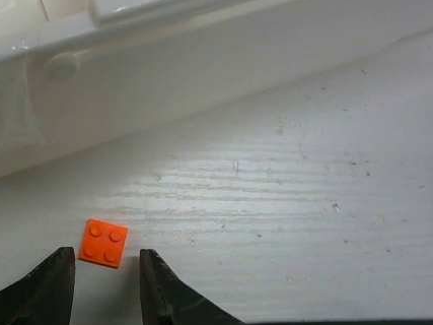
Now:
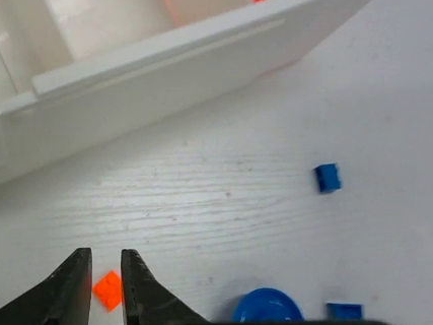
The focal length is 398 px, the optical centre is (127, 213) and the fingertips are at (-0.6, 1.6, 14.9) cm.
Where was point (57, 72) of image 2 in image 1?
out of view
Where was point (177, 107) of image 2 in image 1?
[278, 80]
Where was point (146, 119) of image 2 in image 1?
[234, 93]
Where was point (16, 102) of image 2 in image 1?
[58, 30]
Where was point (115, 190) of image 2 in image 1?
[180, 189]
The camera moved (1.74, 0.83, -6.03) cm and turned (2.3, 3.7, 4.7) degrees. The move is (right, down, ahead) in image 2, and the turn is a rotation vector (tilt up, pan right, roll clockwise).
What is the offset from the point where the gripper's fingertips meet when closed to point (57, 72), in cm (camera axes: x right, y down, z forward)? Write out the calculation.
Same point in image 1: out of view, so can't triangulate
Depth ≈ 13.1 cm
Right of the camera = (x − centre x) × depth / focal length = (57 − 127) × 13.1 / 398 = -2.3 cm
Down from the camera = (y − centre y) × depth / focal length = (72 − 213) × 13.1 / 398 = -4.6 cm
Offset = (right, down, depth) − fingertips = (-2.3, -4.6, 13.1) − (-0.6, 1.6, 14.9) = (-1.7, -6.2, -1.8) cm
Would the fingertips close on that exact spot? no
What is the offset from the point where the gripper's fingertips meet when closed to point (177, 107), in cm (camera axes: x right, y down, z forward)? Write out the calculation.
Same point in image 1: (278, 80)
Lens distortion: small
Without the rotation = (278, 80) rotated by (-2.3, -3.7, -4.7) degrees = (237, 90)
Parallax in x = 237 − 177 = 60 px
Pixels from centre = 237 − 127 = 110 px
Depth = (focal length × move right − pixels from centre × move ahead) / parallax = (398 × 1.74 − 110 × (-6.03)) / 60 = (692.52 − (-663.3)) / 60 = 1355.82 / 60 = 22.6 cm
Right of the camera = (x − centre x) × depth / focal length = (177 − 127) × 22.6 / 398 = 2.8 cm
Down from the camera = (y − centre y) × depth / focal length = (107 − 213) × 22.6 / 398 = -6.0 cm
Offset = (right, down, depth) − fingertips = (2.8, -6.0, 22.6) − (-0.6, 1.6, 14.9) = (3.4, -7.6, 7.7) cm
Would the fingertips close on that exact spot? no
